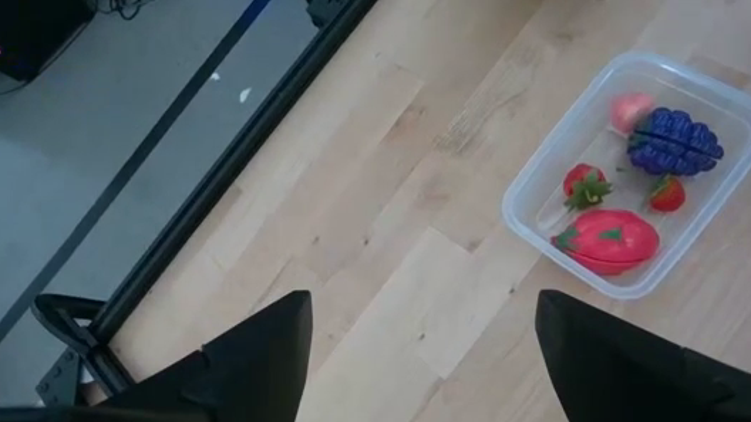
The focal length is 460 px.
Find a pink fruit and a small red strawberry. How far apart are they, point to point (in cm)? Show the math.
Pink fruit: at (630, 104), depth: about 36.5 cm
Small red strawberry: at (669, 193), depth: about 34.6 cm
Offset in the image plane: about 7.6 cm
Depth offset = 36.5 - 34.6 = 1.9 cm
Total distance = sqrt(offset in the image plane^2 + depth offset^2) = sqrt(7.6^2 + 1.9^2) = 7.8 cm
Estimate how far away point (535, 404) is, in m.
0.355
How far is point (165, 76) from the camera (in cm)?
178.9
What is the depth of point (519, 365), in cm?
36.5
